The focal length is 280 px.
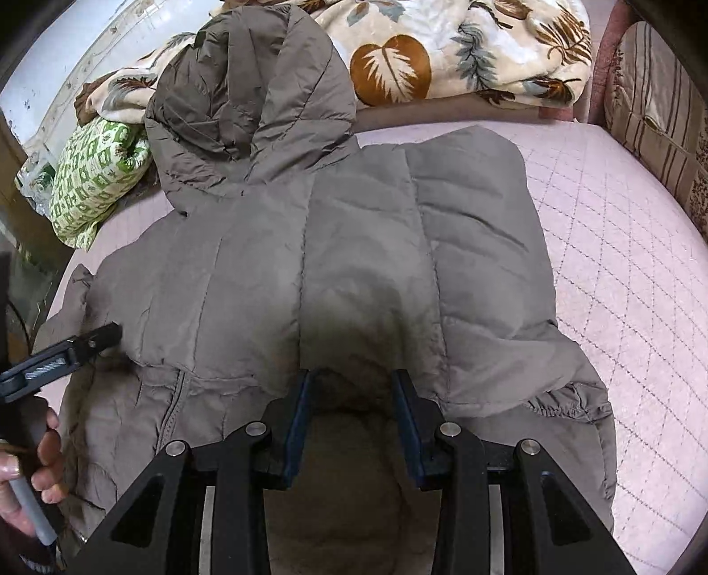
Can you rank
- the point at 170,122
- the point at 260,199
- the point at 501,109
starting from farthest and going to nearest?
the point at 501,109, the point at 170,122, the point at 260,199

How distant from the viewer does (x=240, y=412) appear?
0.13 metres

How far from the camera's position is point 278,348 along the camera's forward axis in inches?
5.15

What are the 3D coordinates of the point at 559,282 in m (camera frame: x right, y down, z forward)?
(0.149, -0.006, 0.158)

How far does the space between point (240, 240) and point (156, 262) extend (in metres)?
0.11

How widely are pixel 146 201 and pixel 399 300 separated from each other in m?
0.61

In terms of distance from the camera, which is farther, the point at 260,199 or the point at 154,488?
the point at 260,199

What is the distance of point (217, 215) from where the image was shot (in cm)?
22.2

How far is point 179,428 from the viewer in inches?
5.27

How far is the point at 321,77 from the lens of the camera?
8.35 inches

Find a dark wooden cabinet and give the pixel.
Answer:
(20,230)

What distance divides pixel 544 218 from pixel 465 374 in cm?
17.8

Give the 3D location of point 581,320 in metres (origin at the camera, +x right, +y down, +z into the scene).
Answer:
(0.155, 0.019, 0.138)

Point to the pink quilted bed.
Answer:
(623, 275)

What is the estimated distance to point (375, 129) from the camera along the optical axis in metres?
0.37

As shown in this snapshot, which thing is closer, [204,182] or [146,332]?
[146,332]

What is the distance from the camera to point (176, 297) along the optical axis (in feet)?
0.56

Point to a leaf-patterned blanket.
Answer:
[466,51]

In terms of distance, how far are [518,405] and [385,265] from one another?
0.09 meters

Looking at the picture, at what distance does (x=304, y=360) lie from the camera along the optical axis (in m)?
0.13
